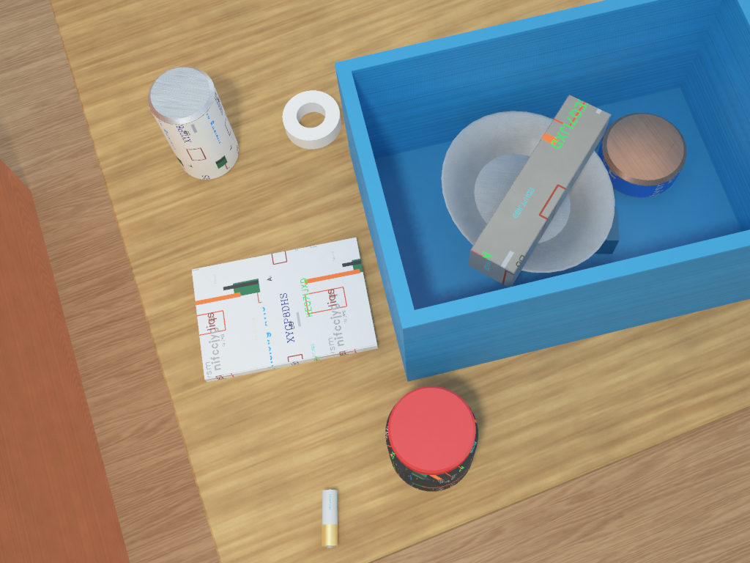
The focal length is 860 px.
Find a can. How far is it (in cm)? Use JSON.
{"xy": [642, 154], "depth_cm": 87.6}
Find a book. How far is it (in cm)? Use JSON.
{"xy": [283, 309], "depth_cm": 86.8}
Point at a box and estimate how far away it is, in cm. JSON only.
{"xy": [538, 191], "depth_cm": 78.2}
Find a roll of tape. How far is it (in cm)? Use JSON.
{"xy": [305, 107], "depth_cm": 94.9}
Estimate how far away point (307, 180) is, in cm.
93.1
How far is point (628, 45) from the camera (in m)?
0.84
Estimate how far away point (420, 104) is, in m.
0.85
